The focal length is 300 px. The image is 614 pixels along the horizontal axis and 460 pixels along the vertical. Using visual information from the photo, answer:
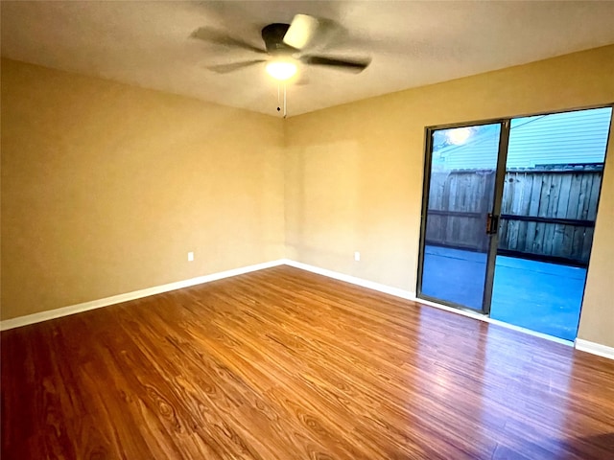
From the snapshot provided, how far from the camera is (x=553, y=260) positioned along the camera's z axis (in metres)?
5.74

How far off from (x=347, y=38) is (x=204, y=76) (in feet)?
5.22

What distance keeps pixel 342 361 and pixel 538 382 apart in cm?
137

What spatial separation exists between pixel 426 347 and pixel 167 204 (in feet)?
10.9

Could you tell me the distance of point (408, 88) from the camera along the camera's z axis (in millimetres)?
3436

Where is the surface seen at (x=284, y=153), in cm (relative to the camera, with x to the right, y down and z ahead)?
(-38, -130, 505)

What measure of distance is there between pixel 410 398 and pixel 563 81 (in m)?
2.83

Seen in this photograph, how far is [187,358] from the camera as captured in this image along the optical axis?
7.73ft

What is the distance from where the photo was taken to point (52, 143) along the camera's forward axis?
9.52 ft

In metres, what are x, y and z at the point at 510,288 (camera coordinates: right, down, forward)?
(2.83, 0.82, 4.12)

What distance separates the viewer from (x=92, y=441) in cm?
159

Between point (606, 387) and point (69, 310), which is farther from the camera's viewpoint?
point (69, 310)

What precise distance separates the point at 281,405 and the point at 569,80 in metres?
3.37

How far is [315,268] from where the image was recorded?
15.9 ft

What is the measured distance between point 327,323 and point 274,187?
2688 mm

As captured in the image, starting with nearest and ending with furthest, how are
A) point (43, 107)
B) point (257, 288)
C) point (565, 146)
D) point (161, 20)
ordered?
point (161, 20) < point (43, 107) < point (257, 288) < point (565, 146)

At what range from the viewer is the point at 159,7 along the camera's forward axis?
1874mm

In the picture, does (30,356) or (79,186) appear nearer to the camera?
(30,356)

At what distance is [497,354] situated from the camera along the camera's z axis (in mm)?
2471

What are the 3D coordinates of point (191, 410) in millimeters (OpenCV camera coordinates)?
(-706, 1104, 1814)

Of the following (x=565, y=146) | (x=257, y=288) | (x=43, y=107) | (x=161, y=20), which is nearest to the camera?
(x=161, y=20)

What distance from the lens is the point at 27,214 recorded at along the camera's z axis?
2.82m
